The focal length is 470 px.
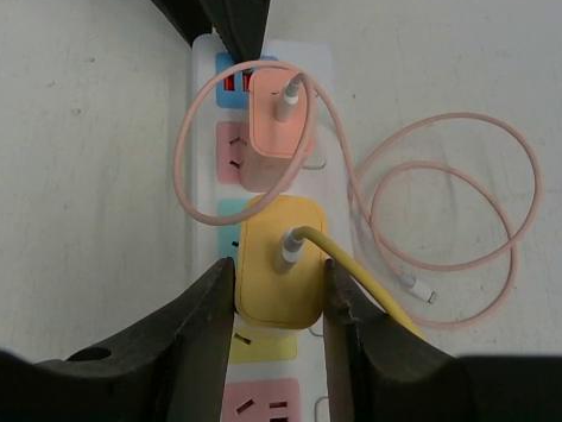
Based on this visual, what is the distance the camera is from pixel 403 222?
0.886 feet

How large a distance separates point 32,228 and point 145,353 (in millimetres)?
185

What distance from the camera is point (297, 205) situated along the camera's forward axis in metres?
0.146

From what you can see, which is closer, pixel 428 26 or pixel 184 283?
pixel 184 283

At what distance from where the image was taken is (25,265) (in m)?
0.227

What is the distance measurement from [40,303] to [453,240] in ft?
0.731

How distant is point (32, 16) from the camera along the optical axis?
0.892 ft

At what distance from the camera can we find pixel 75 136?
253mm

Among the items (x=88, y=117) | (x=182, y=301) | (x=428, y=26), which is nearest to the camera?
(x=182, y=301)

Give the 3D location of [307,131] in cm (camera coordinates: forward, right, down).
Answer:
(18.4, 1.0, -3.1)

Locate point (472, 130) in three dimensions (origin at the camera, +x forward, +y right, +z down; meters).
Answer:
(0.301, 0.126, -0.053)

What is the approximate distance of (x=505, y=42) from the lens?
13.13 inches

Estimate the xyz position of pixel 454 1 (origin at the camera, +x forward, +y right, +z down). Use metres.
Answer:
(0.337, 0.127, -0.154)

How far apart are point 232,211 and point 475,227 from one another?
152 mm

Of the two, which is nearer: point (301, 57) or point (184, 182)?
point (184, 182)

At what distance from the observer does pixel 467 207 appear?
281mm

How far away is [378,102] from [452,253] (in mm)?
105

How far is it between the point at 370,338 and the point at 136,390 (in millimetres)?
42

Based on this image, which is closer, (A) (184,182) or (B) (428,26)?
(A) (184,182)

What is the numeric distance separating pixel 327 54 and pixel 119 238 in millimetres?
157

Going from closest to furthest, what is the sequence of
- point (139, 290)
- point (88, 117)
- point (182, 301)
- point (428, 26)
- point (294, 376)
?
1. point (182, 301)
2. point (294, 376)
3. point (139, 290)
4. point (88, 117)
5. point (428, 26)

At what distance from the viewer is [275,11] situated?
30.4 centimetres

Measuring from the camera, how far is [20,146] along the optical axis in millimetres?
245
